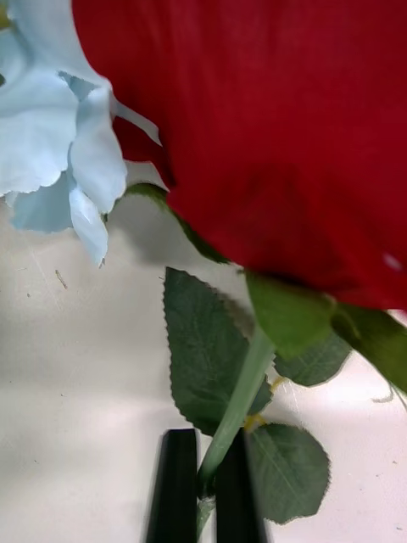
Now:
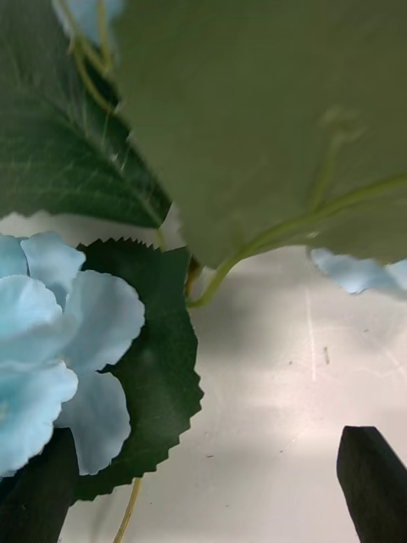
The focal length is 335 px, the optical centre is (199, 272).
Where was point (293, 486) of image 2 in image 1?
[87, 429]
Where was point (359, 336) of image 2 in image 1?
[81, 250]
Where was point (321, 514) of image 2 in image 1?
[126, 453]
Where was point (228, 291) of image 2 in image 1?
out of view
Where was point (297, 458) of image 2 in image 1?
[77, 399]
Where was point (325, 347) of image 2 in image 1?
[52, 270]
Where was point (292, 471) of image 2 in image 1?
[79, 413]
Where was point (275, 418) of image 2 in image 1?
[38, 360]
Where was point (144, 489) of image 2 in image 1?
out of view
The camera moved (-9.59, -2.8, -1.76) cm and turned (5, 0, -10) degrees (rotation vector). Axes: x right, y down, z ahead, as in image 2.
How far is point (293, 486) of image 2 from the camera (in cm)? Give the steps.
In image 1: (87, 429)
Lens distortion: small
With the camera's turn undone = (87, 429) rotated by (-5, 0, 10) degrees = (53, 443)
Disparity in x = 53 − 293 = -240 px
Pixels from centre = 53 − 199 = -146 px
Depth = (focal length × move right − pixels from centre × move ahead) / disparity = (335 × (-9.59) − (-146) × (-1.76)) / (-240) = (-3212.65 − 256.96) / (-240) = -3469.61 / (-240) = 14.5 cm
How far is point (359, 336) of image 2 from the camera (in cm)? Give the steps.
In image 1: (81, 250)
Lens distortion: small
With the camera's turn undone = (81, 250) rotated by (-5, 0, 10) degrees = (85, 259)
Disparity in x = 85 − 359 = -274 px
Pixels from centre = 85 − 199 = -114 px
Depth = (focal length × move right − pixels from centre × move ahead) / disparity = (335 × (-9.59) − (-114) × (-1.76)) / (-274) = (-3212.65 − 200.64) / (-274) = -3413.29 / (-274) = 12.5 cm
